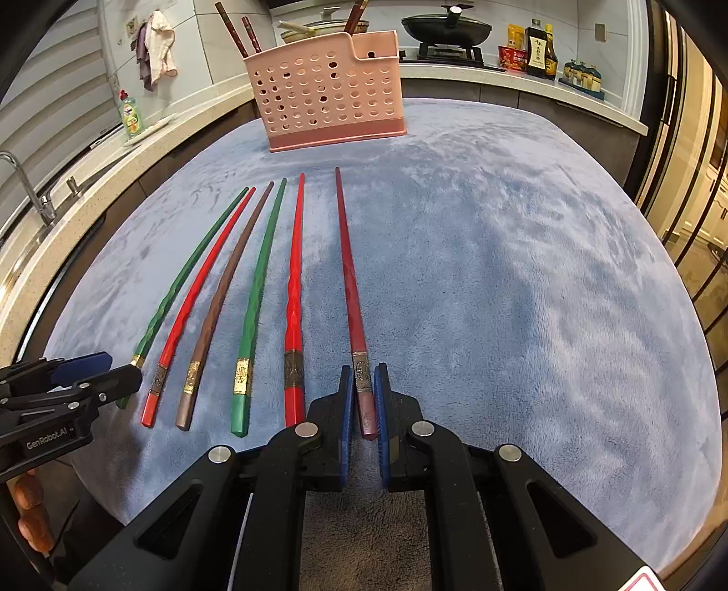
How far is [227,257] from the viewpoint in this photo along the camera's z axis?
0.20 metres

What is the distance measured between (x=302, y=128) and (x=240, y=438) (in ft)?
1.13

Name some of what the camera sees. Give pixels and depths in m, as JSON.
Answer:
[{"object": "maroon chopstick", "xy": [350, 281], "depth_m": 0.162}, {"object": "pink perforated holder", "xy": [328, 95], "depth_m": 0.263}]

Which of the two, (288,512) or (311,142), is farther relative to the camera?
(311,142)

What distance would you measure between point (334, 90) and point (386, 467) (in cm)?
35.5

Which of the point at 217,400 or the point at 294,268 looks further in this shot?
the point at 294,268

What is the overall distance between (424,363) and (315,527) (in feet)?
0.29

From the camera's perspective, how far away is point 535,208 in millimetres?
188

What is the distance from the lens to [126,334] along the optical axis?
0.536 feet

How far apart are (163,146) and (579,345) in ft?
2.25

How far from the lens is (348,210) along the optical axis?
20.9cm

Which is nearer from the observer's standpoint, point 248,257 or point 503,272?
point 503,272

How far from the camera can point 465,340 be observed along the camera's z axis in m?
0.13

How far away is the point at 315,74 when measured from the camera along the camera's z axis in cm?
24.0

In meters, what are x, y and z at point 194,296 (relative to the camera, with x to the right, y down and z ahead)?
(-0.121, -0.006, 0.174)

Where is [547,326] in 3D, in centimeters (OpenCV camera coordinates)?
(9.5, 1.1, 12.6)

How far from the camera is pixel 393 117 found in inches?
11.35

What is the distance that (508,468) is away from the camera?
0.185 feet
